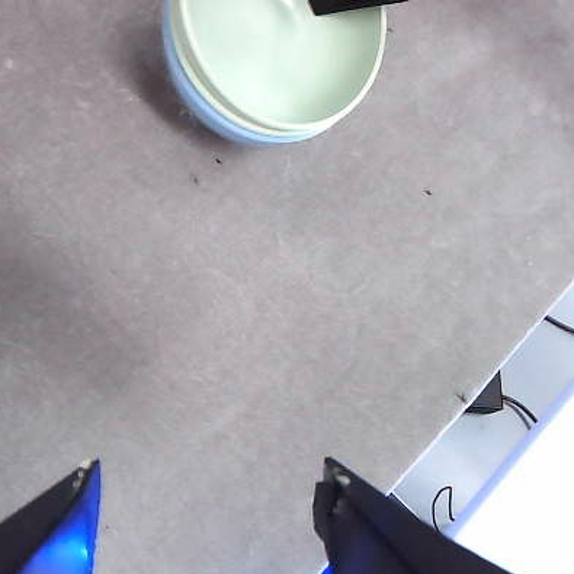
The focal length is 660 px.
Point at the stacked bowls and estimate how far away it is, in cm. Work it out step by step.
Pixel: (275, 66)
Edge pixels: (169, 71), (378, 71)
Apparent size = 378 - 169 = 209 px
Real size: about 13.4 cm
Depth = focal length * real size / apparent size = 660 * 13.4 / 209 = 42.3 cm
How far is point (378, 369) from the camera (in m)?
0.475
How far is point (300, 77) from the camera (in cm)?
44.7
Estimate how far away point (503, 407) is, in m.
1.340
